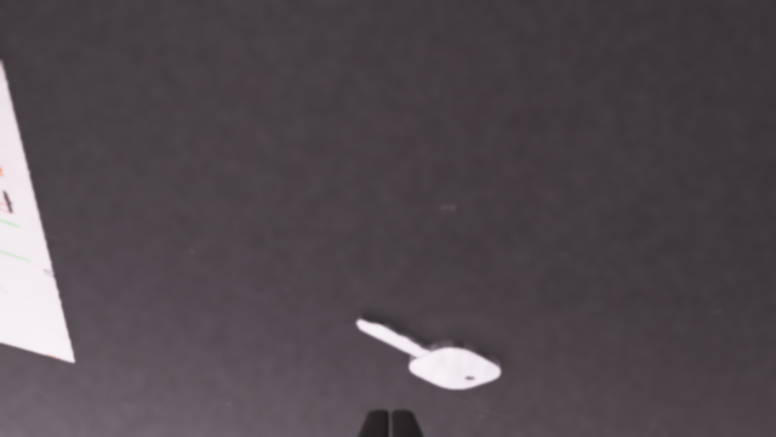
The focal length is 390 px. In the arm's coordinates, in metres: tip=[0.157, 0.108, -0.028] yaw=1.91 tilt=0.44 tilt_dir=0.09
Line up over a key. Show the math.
Key: at (438, 357)
Spot straight below the gripper: (402, 302)
Offset right in the image ≈ 0.012 m
Offset up in the image ≈ -0.026 m
Image right, in the arm's axes = (cos(yaw), sin(yaw)) = (cos(1.91), sin(1.91)) = (-0.333, 0.943)
Image up, in the arm's axes = (-sin(yaw), cos(yaw)) = (-0.943, -0.333)
Move = offset right × image right + offset up × image up = 0.012 × (-0.333, 0.943) + (-0.026) × (-0.943, -0.333) = (0.021, 0.020) m
New position = tip + move = (0.157, 0.108) + (0.021, 0.020) = (0.178, 0.128) m
Length of the move = √(0.021² + 0.020²) = 0.029 m
Lined up before moving (within 0.02 m)? 0.029 ≥ 0.02, so no
